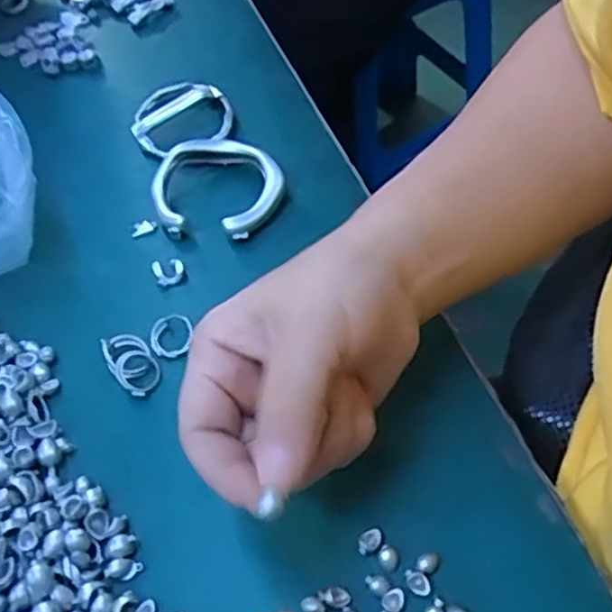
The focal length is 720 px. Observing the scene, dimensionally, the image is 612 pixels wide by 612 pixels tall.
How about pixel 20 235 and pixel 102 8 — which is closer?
pixel 20 235

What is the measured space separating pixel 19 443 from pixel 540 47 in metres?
0.294

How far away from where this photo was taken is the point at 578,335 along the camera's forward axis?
1.173ft

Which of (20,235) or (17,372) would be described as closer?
(17,372)

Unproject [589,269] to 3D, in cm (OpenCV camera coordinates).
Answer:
(14.7, -1.8, 36.9)

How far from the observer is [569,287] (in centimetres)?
37.5

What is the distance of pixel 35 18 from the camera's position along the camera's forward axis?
1.702 feet

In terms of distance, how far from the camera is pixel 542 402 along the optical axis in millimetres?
353

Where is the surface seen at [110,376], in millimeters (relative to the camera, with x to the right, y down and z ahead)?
(-94, 34, 350)

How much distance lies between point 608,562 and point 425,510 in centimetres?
7.5

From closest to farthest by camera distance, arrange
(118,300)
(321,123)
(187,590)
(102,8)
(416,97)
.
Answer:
(187,590), (118,300), (321,123), (102,8), (416,97)

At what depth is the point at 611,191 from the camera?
0.327 meters

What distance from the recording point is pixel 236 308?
0.872ft

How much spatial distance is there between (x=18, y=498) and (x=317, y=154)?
238mm

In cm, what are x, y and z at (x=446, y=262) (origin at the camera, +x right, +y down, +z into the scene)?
(5.7, -1.7, 29.4)

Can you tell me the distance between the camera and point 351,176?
1.316 ft

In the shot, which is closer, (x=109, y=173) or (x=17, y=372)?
(x=17, y=372)

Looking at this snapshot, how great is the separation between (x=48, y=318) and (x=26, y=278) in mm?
35

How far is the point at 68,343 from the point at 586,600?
0.260m

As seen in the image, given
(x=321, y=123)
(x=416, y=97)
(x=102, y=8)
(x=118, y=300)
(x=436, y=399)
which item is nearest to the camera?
(x=436, y=399)

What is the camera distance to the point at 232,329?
260mm

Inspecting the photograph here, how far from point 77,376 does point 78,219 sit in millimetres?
104

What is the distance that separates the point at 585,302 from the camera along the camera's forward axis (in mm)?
363
